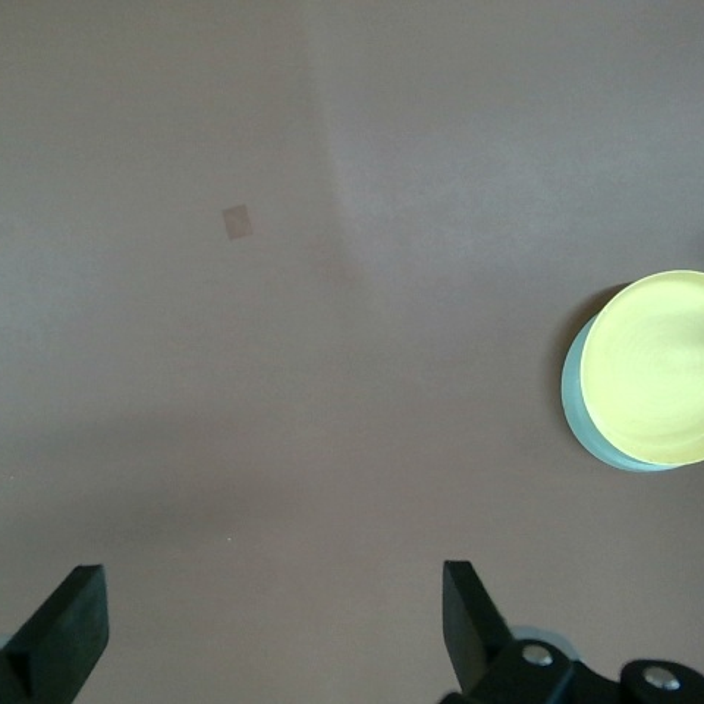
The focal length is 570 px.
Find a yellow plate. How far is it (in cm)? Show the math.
Location: (678, 355)
Endpoints: (677, 272), (677, 464)
Size in the image = 464 - 272 = 192 px
Physical size ~ 18.6 cm
Distance from the camera = focal length * physical size / size in the image = 570 * 18.6 / 192 = 55.2 cm
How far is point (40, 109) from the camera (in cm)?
54.0
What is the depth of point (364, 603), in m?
0.589
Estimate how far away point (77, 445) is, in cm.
57.3
